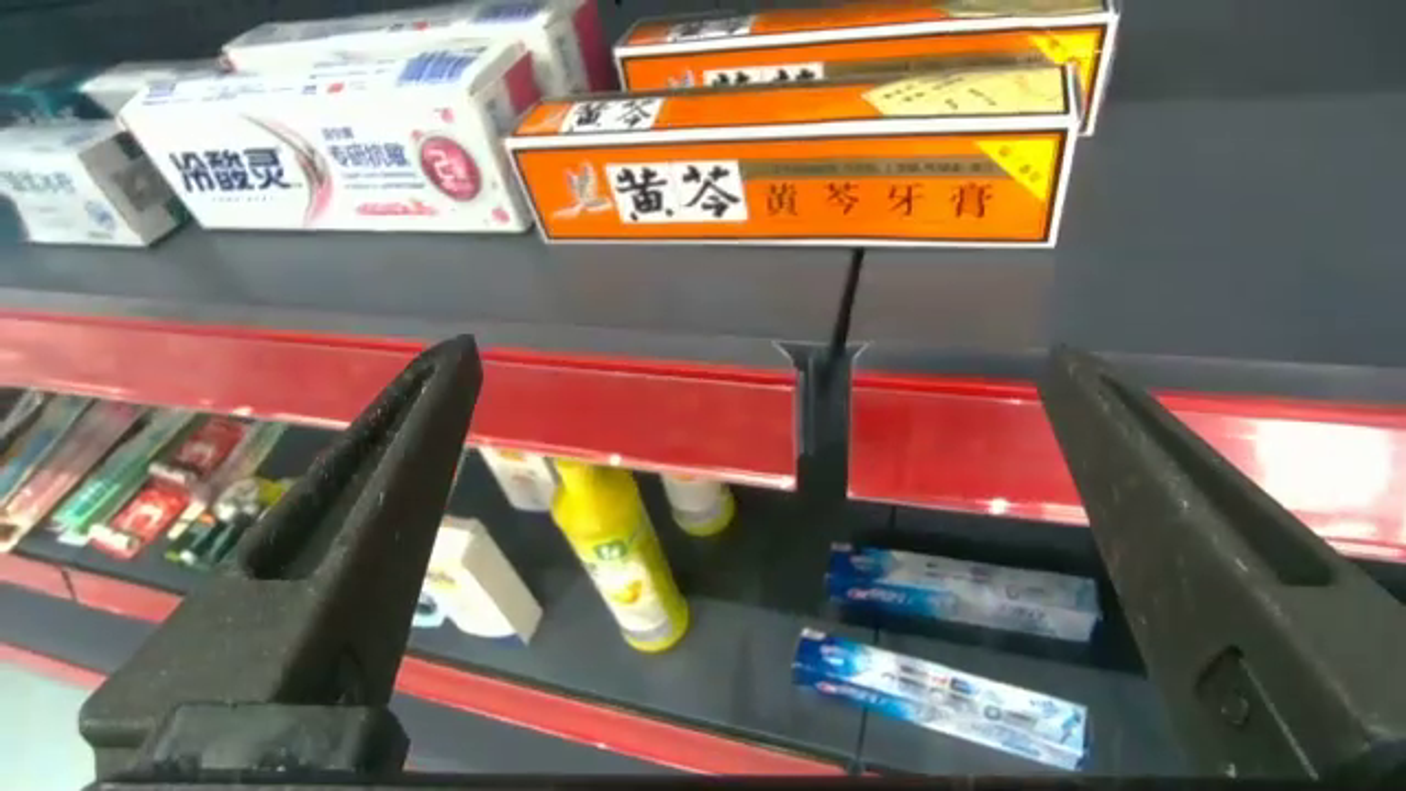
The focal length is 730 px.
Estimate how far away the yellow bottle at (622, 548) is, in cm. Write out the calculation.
Actual span ≈ 5.5 cm
Endpoints: (583, 566), (655, 535)
Span in the image = √((655 - 583)² + (566 - 535)²) = 78 px
Distance = focal length × actual span / span in the image = 730 × 5.5 / 78 = 51.5 cm
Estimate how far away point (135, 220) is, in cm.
36.1
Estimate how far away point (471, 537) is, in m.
0.55
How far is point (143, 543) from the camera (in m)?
0.78
